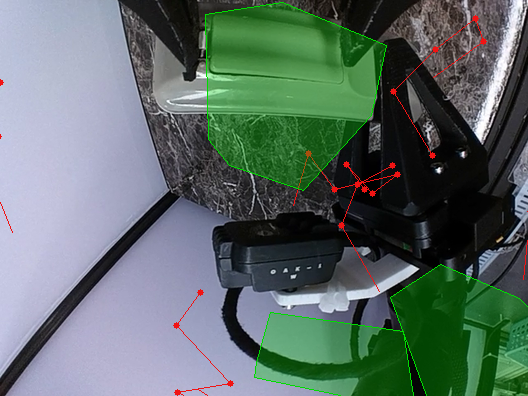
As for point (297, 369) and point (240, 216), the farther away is point (240, 216).
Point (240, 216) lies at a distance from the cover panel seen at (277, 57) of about 64.1 cm.
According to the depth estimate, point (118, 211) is 72.9 cm from the camera.
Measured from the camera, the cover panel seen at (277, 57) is 10.1 cm away.
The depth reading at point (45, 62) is 40.6 cm.
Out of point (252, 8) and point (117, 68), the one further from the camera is point (117, 68).
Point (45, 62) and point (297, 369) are 64.2 cm apart.
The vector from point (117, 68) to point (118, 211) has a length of 38.5 cm.
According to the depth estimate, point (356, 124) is 14.1 cm from the camera.
